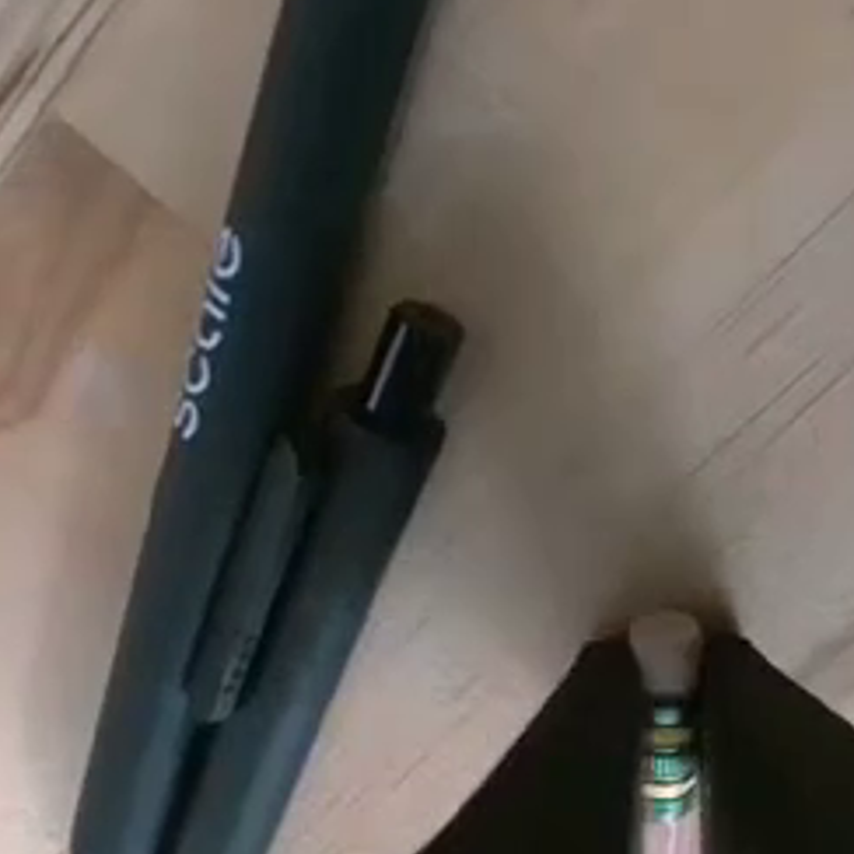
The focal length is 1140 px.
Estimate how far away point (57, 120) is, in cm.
9.0
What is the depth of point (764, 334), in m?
0.095
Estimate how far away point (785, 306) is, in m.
0.094
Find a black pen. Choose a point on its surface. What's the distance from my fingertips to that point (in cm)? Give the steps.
Where the fingertips would meet: pixel (675, 689), depth ≈ 10.9 cm
Black pen: pixel (229, 523), depth ≈ 9.5 cm
Forward = object depth - fingertip depth = 9.5 - 10.9 = -1.4 cm
Right of the fingertips ≈ -3.9 cm
Down from the fingertips ≈ -1.6 cm
Total distance = sqrt(forward^2 + right^2 + down^2) = sqrt((-1.4)^2 + (-3.9)^2 + (-1.6)^2) = 4.4 cm
